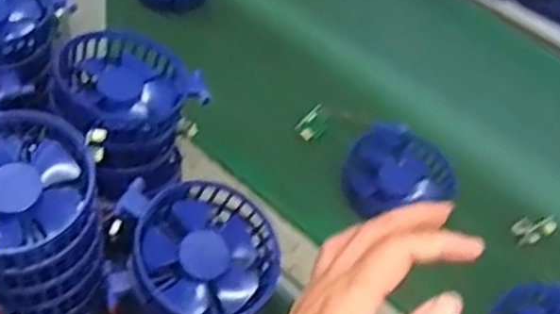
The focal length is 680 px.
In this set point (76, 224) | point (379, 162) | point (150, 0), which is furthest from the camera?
point (150, 0)

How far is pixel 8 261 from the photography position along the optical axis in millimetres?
351

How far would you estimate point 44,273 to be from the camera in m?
0.37

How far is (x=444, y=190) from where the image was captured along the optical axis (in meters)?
0.59

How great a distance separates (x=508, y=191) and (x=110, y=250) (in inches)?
21.77

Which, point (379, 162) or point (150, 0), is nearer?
point (379, 162)

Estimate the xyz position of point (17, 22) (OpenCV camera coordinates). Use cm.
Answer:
(-18.3, -9.4, 45.5)

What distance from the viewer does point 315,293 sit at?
13.66 inches

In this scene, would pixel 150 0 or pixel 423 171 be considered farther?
pixel 150 0

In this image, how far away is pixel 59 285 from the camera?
388mm

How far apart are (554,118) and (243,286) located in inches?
20.51

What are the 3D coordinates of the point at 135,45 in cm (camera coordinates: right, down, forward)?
(-10.3, -8.0, 47.7)

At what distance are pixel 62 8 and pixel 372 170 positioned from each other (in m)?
0.28

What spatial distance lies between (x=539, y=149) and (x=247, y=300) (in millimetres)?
521

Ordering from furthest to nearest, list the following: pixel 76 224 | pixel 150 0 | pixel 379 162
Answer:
pixel 150 0, pixel 379 162, pixel 76 224

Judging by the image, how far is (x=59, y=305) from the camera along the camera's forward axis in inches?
15.94

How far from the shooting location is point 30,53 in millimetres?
458

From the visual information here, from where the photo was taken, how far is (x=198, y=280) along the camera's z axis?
0.41 m

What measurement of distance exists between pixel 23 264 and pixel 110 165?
10.6 centimetres

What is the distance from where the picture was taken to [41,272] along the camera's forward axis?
371mm

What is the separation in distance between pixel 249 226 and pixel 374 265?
0.408ft

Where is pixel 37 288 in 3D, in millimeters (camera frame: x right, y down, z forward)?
(-138, 75, 378)
